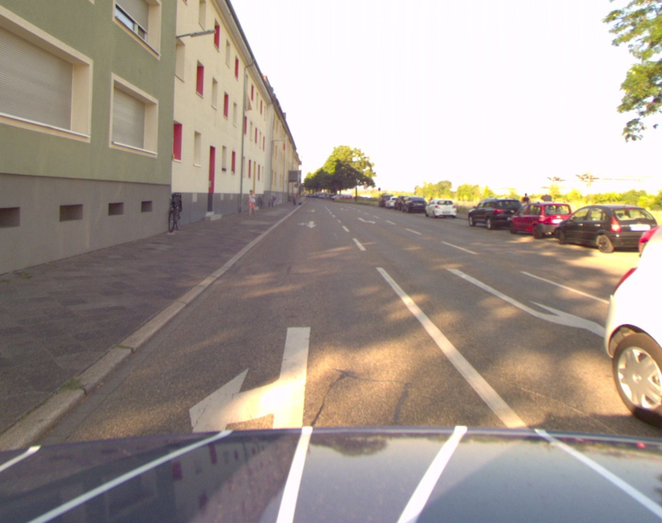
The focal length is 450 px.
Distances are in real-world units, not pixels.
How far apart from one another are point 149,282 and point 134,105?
6.45 meters

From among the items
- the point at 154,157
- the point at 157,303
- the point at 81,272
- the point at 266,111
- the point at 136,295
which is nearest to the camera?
the point at 157,303

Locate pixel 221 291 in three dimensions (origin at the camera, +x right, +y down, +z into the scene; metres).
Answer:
(-1.95, 0.49, 7.97)

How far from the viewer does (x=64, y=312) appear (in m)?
5.94

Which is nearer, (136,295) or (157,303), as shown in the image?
(157,303)

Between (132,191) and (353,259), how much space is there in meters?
6.01

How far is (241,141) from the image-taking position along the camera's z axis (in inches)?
1142

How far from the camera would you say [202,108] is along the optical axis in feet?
61.1

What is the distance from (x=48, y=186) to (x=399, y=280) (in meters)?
6.63

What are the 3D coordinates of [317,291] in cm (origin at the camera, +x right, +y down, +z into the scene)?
(-28, 47, 773)

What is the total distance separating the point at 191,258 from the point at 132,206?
246 cm

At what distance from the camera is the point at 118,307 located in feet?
21.0

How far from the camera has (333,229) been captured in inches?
781

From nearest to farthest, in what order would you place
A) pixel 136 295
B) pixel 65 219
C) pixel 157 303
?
pixel 157 303 → pixel 136 295 → pixel 65 219

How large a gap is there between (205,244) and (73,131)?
5.33 m

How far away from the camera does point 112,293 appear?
23.4ft

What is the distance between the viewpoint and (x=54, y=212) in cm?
799

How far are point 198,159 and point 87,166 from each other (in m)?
10.5

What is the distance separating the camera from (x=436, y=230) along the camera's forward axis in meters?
22.4

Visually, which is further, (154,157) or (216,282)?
(154,157)

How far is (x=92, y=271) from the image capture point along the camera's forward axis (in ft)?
27.6

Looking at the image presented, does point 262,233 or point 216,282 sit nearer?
point 216,282

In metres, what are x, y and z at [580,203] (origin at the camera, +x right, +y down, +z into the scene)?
(13.90, -3.37, 26.19)
